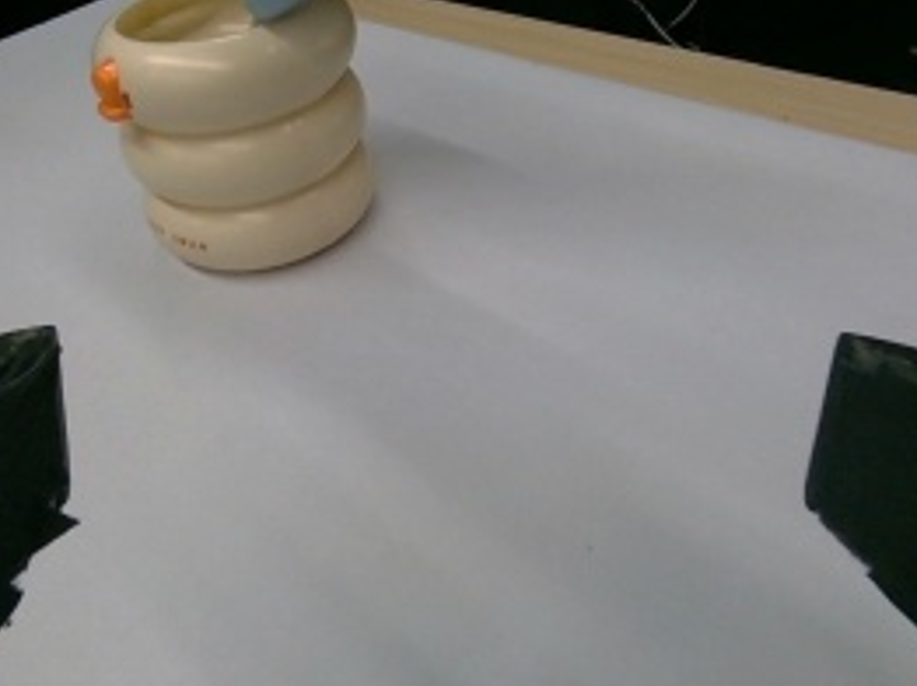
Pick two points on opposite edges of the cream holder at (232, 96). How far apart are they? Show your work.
True size: about 9.7 cm
Edges: (120, 137), (367, 105)
Size in pixels = sqrt((367 - 120)^2 + (137 - 105)^2) = 249 px
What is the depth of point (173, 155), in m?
0.283
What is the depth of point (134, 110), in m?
0.273
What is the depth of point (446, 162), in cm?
36.7
